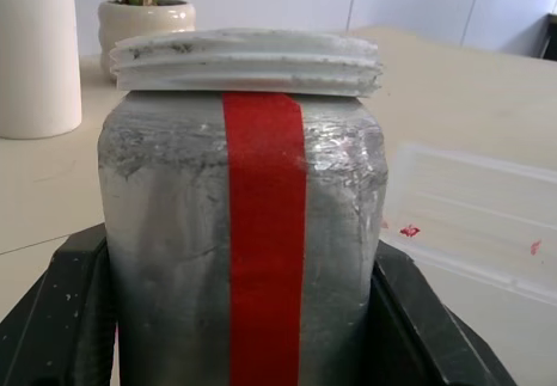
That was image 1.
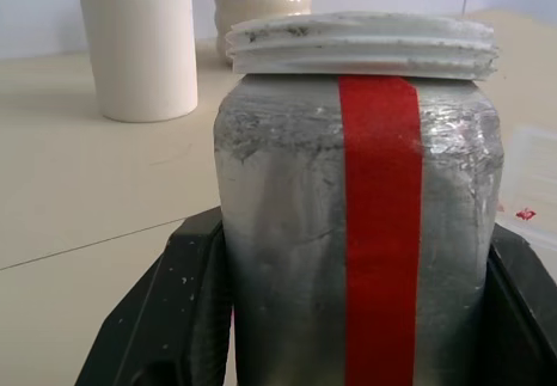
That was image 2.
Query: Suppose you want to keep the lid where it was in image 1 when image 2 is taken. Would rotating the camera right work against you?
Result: No
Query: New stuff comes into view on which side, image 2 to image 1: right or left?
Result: Right
